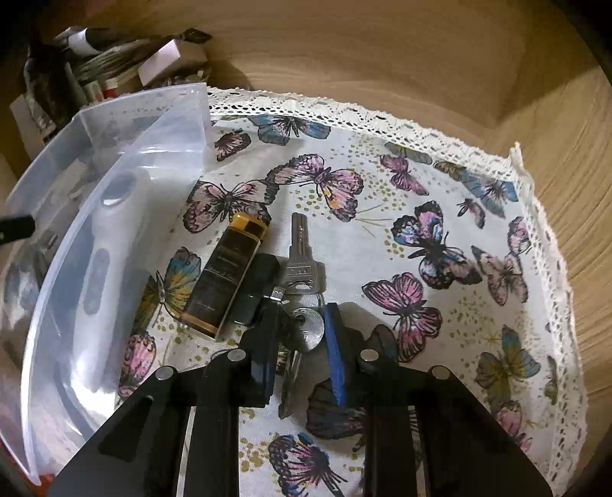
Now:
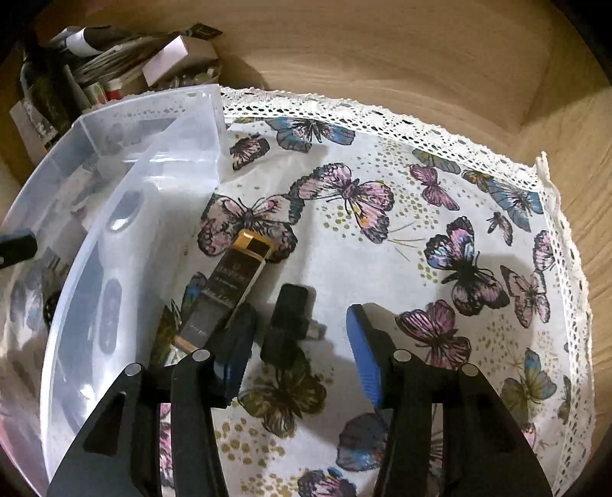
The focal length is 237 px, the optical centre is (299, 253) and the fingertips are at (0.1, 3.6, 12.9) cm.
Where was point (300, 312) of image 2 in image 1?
[272, 281]
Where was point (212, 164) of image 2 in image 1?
[197, 155]
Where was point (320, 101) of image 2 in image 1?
[299, 100]
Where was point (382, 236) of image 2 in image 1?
[350, 216]
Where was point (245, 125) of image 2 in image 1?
[229, 122]
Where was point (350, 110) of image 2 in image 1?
[326, 108]
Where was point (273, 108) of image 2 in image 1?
[256, 107]
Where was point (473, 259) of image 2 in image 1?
[442, 238]
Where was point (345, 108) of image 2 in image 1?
[322, 106]
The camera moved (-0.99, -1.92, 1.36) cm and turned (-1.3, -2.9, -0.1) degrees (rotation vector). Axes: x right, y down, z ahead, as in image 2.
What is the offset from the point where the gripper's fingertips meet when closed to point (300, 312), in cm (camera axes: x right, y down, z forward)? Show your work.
Match in image 1: (272, 281)
Lens distortion: small
With the camera's turn undone = (272, 281) rotated by (1.3, 2.9, 0.1) degrees = (284, 275)
Parallax in y = 275 - 312 = -37 px
Pixels from centre = 275 - 253 = 22 px
Depth = (focal length × move down - pixels from centre × move ahead) / parallax = (237 × (-1.92) - 22 × 1.36) / (-37) = (-455.04 - 29.92) / (-37) = -484.96 / (-37) = 13.1 cm
Right of the camera = (x - centre x) × depth / focal length = (300 - 299) × 13.1 / 237 = 0.1 cm
Down from the camera = (y - centre y) × depth / focal length = (312 - 253) × 13.1 / 237 = 3.3 cm
Offset = (right, down, depth) - fingertips = (0.1, 3.3, 13.1) - (0.1, 3.6, 12.9) = (0.0, -0.3, 0.2) cm
Would the fingertips close on that exact spot? yes
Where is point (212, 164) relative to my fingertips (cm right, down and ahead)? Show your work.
Match in image 1: (197, 155)
Lens distortion: too large to triangulate
Estimated depth ≈ 16.5 cm
Right of the camera ≈ -6.8 cm
Down from the camera ≈ -6.9 cm
Offset = (right, down, depth) - fingertips = (-6.8, -6.9, 16.5) - (0.1, 3.6, 12.9) = (-6.9, -10.5, 3.6) cm
Would the fingertips close on that exact spot? no
